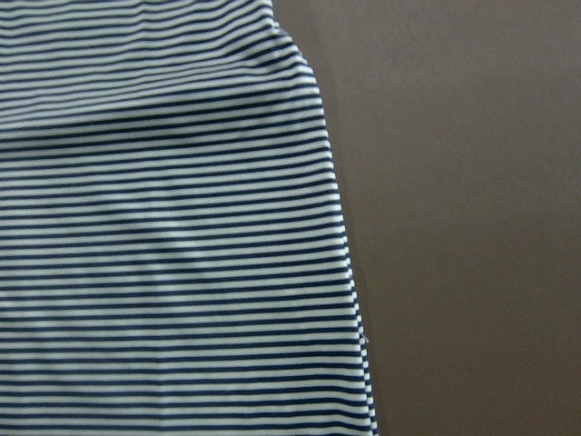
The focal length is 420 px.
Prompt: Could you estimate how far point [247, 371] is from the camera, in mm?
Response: 225 millimetres

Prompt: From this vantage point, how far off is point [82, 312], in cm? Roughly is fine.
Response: 24 centimetres

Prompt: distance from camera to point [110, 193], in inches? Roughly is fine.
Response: 10 inches

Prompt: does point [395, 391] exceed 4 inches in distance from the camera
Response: yes

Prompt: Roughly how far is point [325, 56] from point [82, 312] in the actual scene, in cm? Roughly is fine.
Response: 20 centimetres

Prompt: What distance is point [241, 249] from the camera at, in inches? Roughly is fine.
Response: 9 inches

